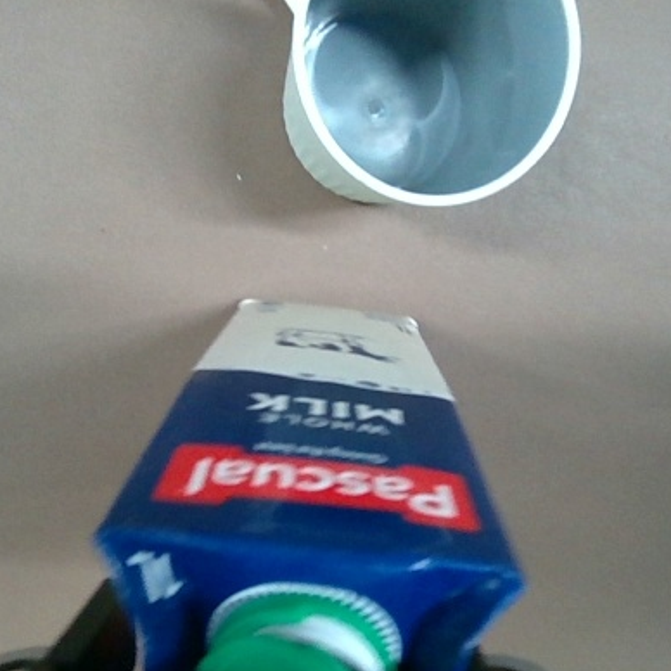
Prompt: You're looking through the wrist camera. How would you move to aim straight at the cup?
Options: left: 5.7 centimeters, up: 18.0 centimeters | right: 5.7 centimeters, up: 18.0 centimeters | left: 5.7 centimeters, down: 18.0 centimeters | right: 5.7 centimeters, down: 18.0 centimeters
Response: right: 5.7 centimeters, up: 18.0 centimeters

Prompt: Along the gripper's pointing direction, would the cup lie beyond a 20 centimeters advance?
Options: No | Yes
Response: No

